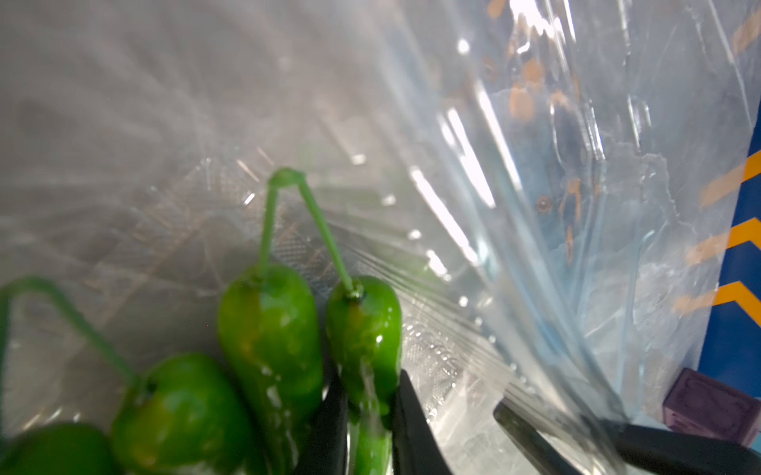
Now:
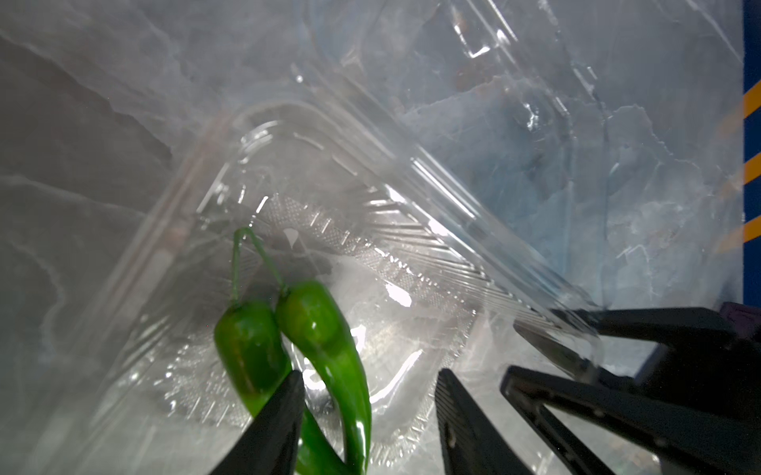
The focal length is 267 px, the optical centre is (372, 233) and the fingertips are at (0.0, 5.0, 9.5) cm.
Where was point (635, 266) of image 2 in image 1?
[622, 330]
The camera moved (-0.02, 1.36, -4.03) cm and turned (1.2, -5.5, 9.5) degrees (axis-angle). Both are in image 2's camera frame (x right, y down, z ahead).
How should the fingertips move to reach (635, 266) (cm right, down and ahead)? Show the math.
Same point in image 1: (622, 330)
Lens distortion: small
Without the rotation = (622, 330) rotated by (-1.2, 5.5, -9.5) degrees = (692, 297)
Shift in x = 692 − 635 = 57 px
Pixels from centre = 692 − 372 = 320 px
Depth = (focal length × move right − pixels from centre × move ahead) / shift = (267 × (-0.02) − 320 × (-4.03)) / 57 = (-5.34 − (-1289.6)) / 57 = 1284.26 / 57 = 22.5 cm
Right of the camera ≈ 22.3 cm
Down from the camera ≈ 2.6 cm
From the fingertips = (right, down, depth) − fingertips = (22.3, 2.6, 22.5) − (0.0, 5.0, 9.5) = (22.3, -2.4, 13.0) cm
If I closed now, would that point be between the fingertips? no
